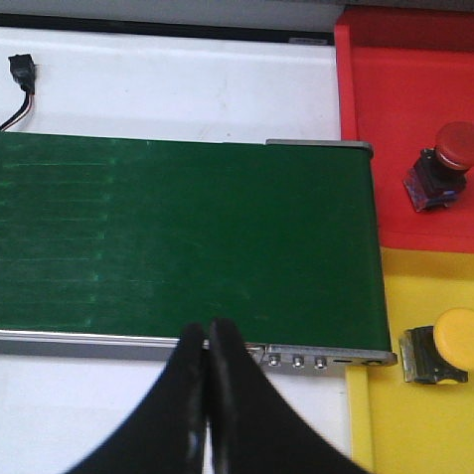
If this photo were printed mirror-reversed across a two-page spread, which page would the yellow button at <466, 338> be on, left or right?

left

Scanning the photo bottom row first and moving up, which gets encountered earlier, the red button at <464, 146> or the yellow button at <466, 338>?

the yellow button

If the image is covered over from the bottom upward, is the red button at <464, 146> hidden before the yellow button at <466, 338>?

no

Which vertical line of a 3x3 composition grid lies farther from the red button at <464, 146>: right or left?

left

